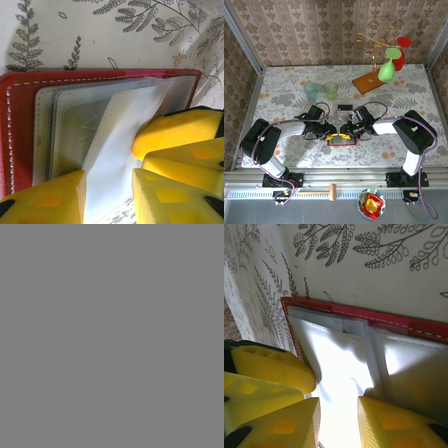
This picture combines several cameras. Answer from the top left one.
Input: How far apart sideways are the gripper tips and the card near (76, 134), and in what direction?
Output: Left: 1.5 centimetres.
